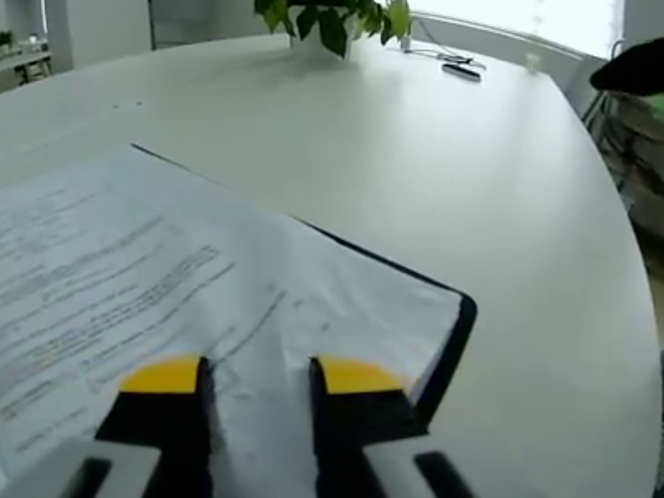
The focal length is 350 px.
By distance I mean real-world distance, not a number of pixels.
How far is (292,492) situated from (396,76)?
0.678m

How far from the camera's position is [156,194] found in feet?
0.679

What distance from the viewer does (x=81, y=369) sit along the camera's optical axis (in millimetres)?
104

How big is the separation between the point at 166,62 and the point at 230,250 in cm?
74.3

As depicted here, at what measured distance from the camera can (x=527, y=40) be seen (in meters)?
1.615

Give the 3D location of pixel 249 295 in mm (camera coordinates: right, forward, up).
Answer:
(-36, 149, -21)

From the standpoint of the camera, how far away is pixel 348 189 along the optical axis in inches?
9.94

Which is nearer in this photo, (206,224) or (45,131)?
(206,224)

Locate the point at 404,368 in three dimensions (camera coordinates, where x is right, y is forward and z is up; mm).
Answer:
(29, 125, -45)

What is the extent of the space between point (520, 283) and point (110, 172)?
29.8 cm

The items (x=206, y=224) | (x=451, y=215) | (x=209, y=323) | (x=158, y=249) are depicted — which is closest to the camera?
(x=209, y=323)

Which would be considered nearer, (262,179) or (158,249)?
(158,249)

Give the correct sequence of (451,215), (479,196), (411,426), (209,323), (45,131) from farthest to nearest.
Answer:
(45,131), (479,196), (451,215), (209,323), (411,426)

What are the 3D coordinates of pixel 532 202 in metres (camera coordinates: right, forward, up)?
(0.178, 0.268, 0.033)

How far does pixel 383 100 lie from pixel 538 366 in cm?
41.6

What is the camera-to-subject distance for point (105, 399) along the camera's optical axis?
98 mm

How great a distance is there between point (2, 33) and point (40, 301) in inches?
221.12

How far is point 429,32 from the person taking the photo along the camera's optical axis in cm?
187.3

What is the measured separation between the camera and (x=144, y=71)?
0.572 metres

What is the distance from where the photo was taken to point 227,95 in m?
0.431

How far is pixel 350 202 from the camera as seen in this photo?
239 mm

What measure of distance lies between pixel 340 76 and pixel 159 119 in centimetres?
35.2

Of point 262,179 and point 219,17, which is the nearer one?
point 262,179
